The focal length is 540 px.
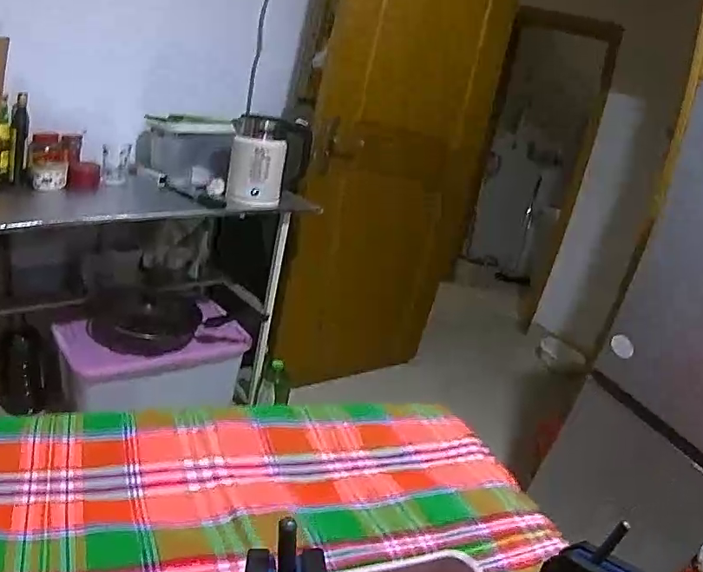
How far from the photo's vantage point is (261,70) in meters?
1.720

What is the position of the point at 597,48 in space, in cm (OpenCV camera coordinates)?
(157.6, -162.2, 294.8)

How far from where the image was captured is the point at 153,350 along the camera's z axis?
1346 mm

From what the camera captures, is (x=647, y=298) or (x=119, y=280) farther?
(x=119, y=280)

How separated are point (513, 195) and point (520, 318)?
1031 mm

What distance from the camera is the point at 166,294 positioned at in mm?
1491

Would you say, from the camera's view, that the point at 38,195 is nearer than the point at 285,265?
Yes

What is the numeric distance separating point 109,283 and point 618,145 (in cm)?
265.2

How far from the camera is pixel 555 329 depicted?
10.148ft

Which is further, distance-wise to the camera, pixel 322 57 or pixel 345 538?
pixel 322 57

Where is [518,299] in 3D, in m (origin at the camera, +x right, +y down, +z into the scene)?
(1.209, 0.051, 3.766)

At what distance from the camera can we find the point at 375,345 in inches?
84.76

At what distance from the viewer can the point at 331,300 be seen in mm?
1849

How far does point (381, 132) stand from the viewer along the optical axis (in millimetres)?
1712

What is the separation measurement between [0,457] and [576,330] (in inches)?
120.44

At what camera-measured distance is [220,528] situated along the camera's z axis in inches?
15.49

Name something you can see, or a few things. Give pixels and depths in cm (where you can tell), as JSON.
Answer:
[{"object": "thin dark chopstick", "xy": [286, 542]}, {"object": "plaid cloth", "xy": [34, 568], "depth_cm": 29.9}]

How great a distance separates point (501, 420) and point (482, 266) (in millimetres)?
1837
